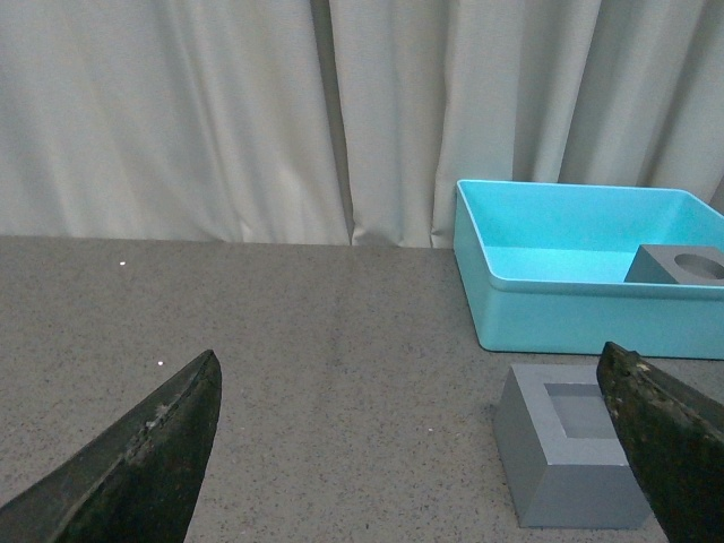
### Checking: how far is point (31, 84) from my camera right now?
roughly 557 millimeters

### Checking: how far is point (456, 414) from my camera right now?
roughly 417 millimeters

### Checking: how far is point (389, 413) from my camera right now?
roughly 416 millimeters

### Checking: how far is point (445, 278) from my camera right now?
roughly 604 millimeters

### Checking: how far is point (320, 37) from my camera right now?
roughly 535 millimeters

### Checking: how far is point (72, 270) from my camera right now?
roughly 600 millimeters

